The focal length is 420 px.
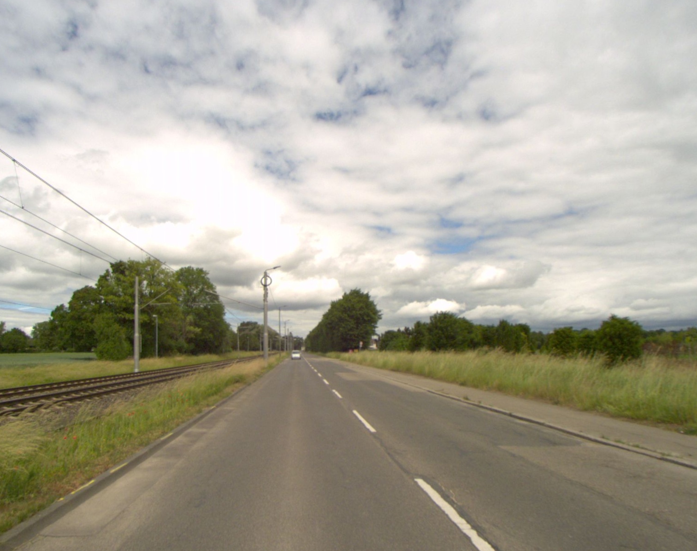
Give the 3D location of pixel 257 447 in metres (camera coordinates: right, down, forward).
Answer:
(-1.64, 3.06, 7.04)

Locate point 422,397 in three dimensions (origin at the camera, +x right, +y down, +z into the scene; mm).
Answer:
(2703, 4466, 15406)

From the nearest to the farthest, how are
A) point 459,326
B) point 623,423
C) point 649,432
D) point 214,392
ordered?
point 649,432 → point 623,423 → point 214,392 → point 459,326

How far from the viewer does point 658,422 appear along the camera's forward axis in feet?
29.0

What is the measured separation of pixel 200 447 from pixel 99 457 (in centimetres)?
175

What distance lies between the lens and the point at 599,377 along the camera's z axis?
14126 millimetres

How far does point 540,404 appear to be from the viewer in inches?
485

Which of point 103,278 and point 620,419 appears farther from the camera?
point 103,278

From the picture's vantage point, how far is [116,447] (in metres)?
6.32

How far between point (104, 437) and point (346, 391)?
35.7 feet

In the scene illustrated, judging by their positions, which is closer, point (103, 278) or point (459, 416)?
point (459, 416)

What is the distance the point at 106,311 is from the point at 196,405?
1996 inches

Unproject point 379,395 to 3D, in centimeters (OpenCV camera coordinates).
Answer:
(114, 449, 1552)

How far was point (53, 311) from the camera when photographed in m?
53.9

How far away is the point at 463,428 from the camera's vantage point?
921cm

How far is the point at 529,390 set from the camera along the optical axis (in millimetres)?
13665

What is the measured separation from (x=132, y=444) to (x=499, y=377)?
14321mm

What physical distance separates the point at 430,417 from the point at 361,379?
13684 mm

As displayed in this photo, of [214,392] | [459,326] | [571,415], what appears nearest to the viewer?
[571,415]

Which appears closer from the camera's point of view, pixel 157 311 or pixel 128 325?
pixel 128 325

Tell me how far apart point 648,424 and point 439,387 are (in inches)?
401

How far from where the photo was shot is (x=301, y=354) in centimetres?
7569

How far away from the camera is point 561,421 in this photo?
31.9ft
